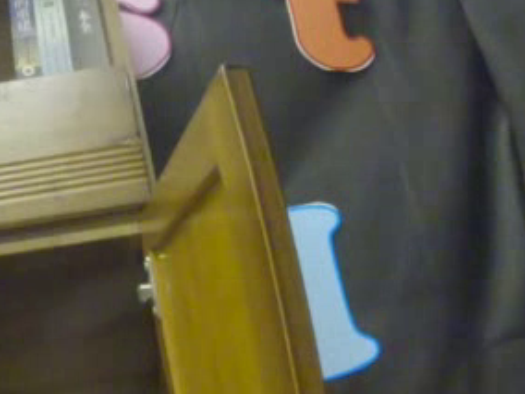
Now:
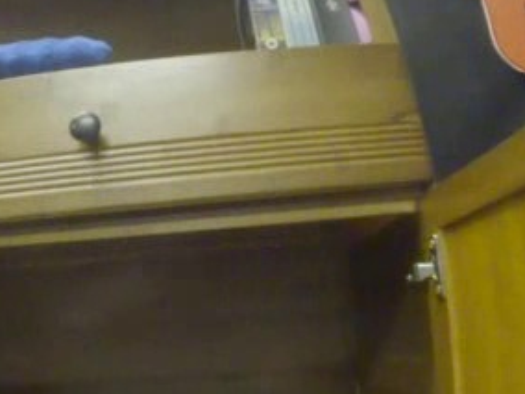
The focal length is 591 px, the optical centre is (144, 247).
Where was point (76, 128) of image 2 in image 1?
out of view
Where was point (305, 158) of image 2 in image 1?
[20, 189]
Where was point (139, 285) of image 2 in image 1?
out of view
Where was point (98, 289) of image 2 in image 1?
out of view
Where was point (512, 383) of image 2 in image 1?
out of view
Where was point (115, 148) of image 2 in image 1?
out of view
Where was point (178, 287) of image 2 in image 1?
out of view
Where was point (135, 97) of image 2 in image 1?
out of view
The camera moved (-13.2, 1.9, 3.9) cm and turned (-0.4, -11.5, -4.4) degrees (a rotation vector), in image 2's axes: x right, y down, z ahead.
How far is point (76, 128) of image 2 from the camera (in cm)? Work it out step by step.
In image 1: out of view, so can't triangulate
Depth by eye ~ 47.6 cm
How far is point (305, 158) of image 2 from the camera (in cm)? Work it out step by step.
In image 1: (20, 189)
Lens distortion: too large to triangulate
Depth by eye ~ 46.5 cm
